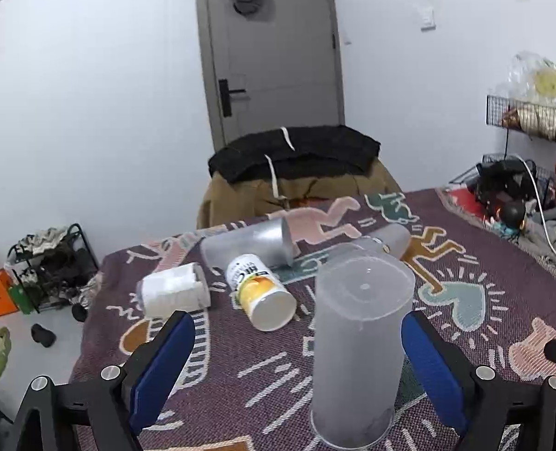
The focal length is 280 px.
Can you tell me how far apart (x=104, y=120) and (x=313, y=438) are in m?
1.80

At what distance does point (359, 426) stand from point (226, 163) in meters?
0.70

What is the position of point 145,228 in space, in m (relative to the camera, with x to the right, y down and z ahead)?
(-0.881, 0.012, 1.752)

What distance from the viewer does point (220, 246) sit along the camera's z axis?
1.557ft

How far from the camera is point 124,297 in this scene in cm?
43.9

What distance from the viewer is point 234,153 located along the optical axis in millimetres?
776

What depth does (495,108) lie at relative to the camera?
61.8 centimetres

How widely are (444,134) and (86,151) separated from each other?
193.2cm

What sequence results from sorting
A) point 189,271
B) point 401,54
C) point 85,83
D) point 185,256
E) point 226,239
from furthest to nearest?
point 85,83, point 401,54, point 185,256, point 226,239, point 189,271

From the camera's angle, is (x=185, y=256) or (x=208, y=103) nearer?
(x=185, y=256)

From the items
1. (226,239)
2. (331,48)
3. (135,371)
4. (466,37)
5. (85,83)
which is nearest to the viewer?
(135,371)

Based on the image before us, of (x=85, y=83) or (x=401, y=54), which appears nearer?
(x=401, y=54)

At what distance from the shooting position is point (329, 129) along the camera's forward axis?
2.619 feet

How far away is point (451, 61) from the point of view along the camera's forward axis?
83.2cm

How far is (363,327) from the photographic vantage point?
134 mm

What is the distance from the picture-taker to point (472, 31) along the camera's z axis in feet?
2.18

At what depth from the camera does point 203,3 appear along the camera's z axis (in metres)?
1.26

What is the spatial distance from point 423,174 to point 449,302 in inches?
40.98

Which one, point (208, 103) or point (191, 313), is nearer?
point (191, 313)

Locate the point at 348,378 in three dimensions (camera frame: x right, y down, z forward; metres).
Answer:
(0.043, 0.096, 0.155)

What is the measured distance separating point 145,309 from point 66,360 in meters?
1.40

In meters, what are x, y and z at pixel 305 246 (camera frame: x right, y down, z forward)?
(0.052, 0.039, 0.537)

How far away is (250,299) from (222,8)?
1.72 meters
